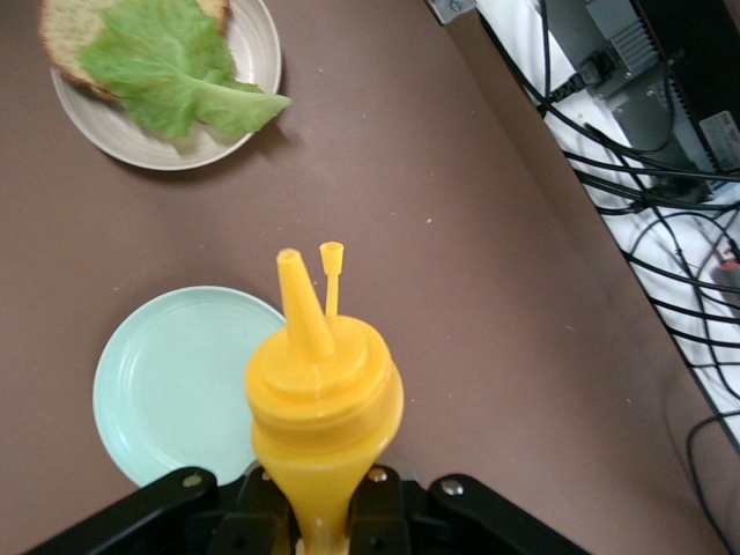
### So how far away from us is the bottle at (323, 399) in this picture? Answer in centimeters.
It's 10.4 centimeters away.

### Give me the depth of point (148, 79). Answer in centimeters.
About 37.3 centimeters from the camera.

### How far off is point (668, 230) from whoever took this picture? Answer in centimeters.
45.5 centimeters.

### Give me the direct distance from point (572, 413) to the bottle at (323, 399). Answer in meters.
~0.419 meters

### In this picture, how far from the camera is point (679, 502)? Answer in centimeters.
Its depth is about 45.7 centimeters.

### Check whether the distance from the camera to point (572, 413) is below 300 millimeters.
no

